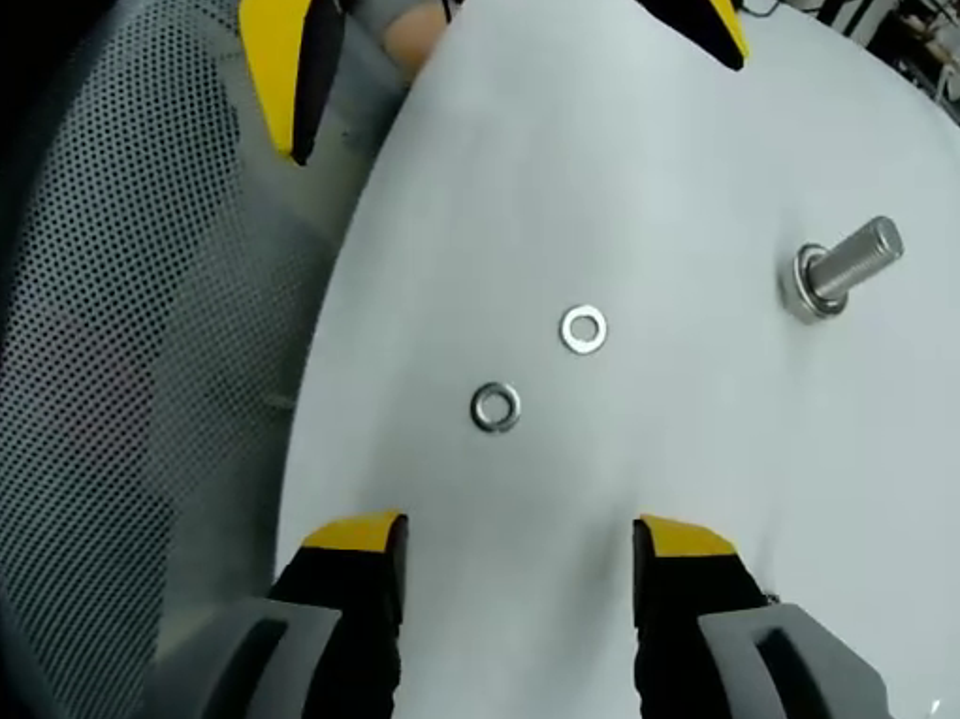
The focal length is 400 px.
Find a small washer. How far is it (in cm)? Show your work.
Location: (584, 347)
Opposite edges: (583, 305), (583, 354)
Span in pixels = 354 - 305 = 49 px
Actual span ≈ 2.0 cm
Distance from the camera = focal length · actual span / span in pixels = 400 · 2.0 / 49 = 16.3 cm
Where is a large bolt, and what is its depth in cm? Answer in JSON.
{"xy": [817, 281], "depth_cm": 13.4}
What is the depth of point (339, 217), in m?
0.193
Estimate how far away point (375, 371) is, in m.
0.161
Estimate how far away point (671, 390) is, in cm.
15.1
